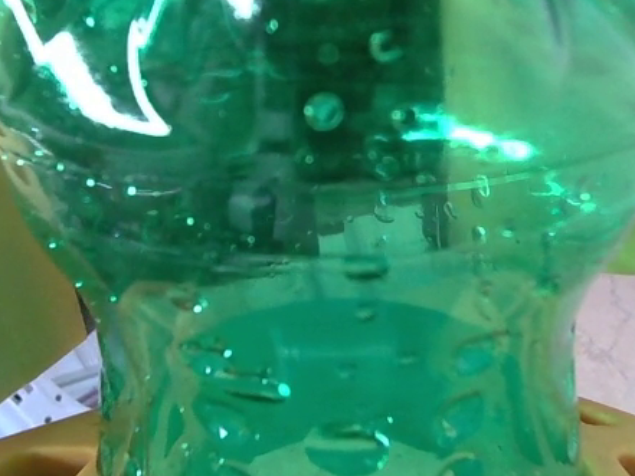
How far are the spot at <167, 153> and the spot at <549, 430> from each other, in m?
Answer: 0.054 m
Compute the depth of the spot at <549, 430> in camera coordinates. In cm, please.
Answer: Its depth is about 6.6 cm.
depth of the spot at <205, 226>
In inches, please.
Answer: I'd say 2.5 in.
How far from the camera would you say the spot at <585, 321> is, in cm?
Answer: Roughly 61.9 cm from the viewpoint.
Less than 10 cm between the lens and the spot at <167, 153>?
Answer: Yes.
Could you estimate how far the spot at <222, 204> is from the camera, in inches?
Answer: The depth is 2.5 in.
